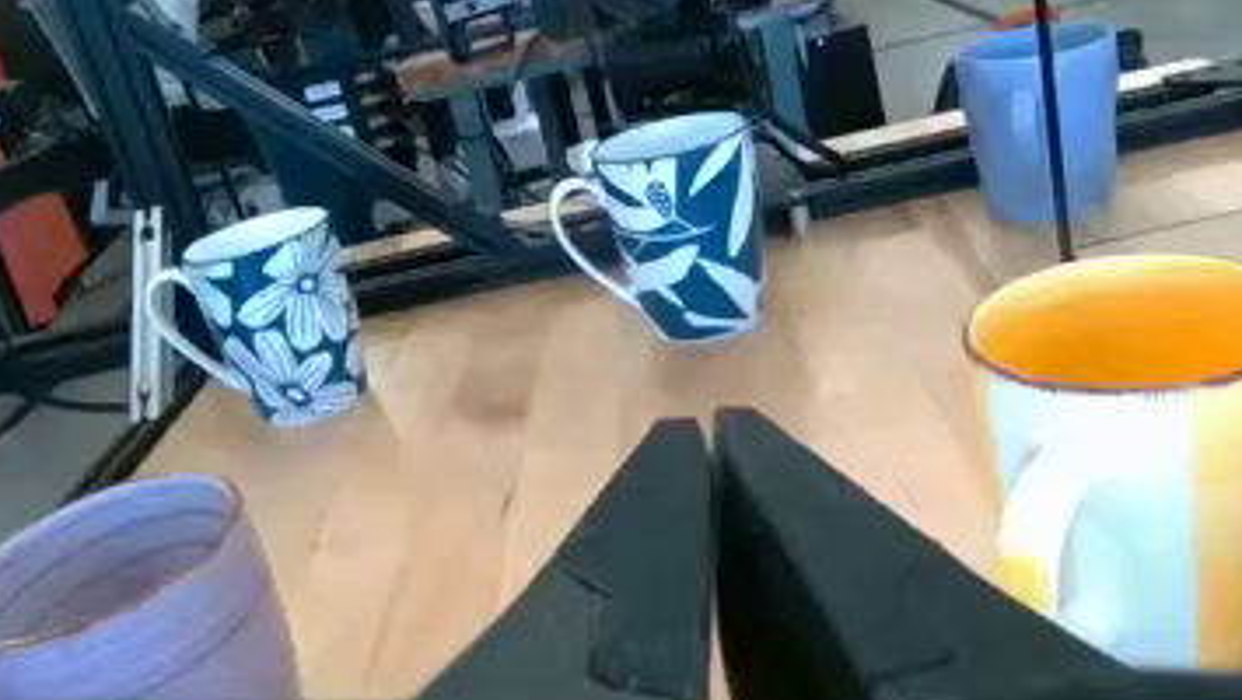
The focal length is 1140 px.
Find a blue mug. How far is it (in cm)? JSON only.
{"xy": [673, 166], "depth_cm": 57.1}
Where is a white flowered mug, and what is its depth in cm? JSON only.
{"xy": [260, 274], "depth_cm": 59.9}
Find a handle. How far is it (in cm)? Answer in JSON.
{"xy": [169, 274], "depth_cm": 61.9}
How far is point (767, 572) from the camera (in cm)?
8.0
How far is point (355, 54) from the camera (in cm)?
229.0
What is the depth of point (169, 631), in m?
0.295
